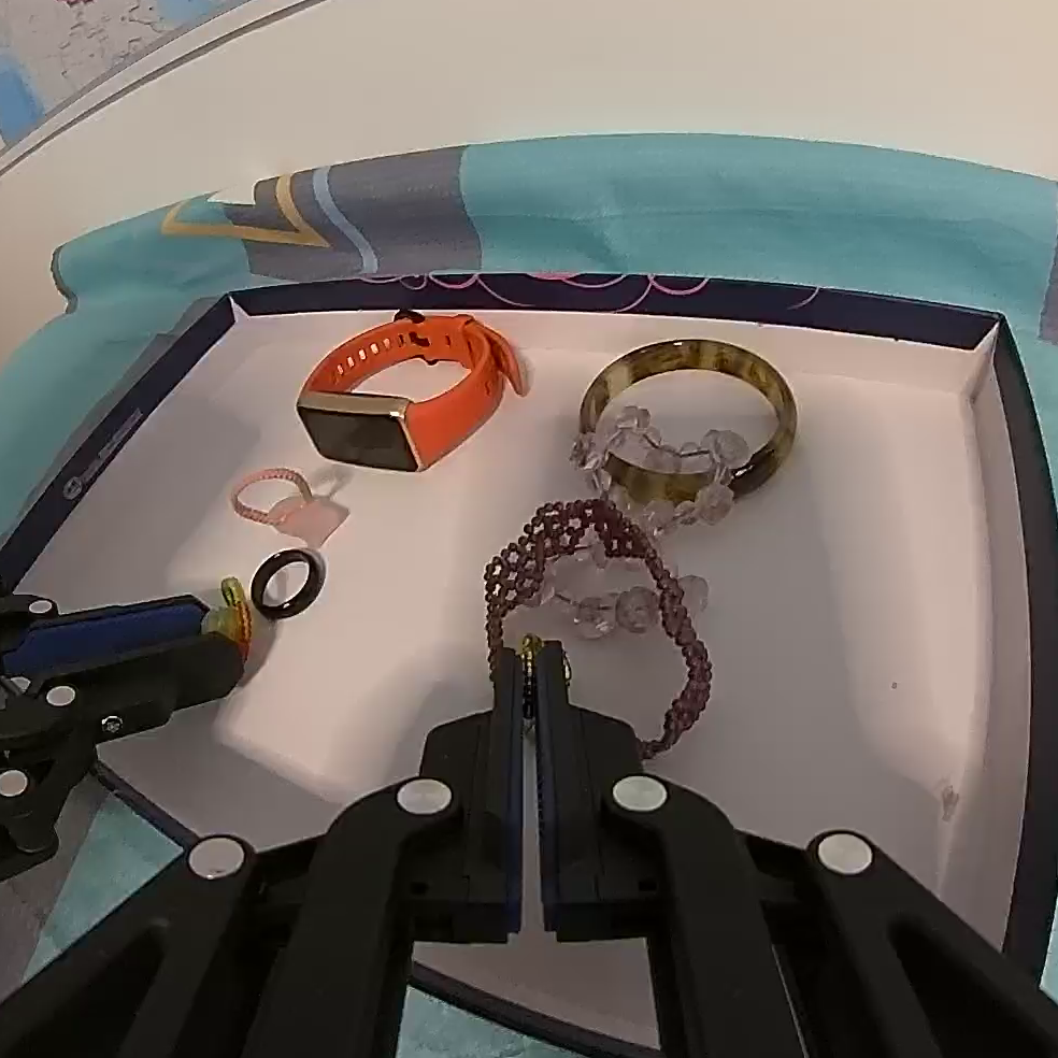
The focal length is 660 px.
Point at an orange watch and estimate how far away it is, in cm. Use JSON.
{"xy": [359, 428], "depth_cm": 19.0}
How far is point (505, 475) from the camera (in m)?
0.189
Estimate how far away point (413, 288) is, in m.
0.227
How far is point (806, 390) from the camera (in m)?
0.181
